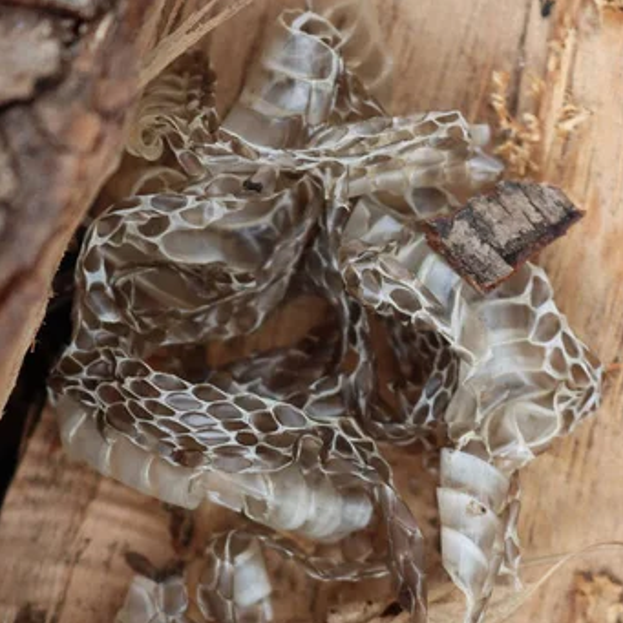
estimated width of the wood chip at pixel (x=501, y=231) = 15 millimeters
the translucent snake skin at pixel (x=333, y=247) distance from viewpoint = 315 millimeters
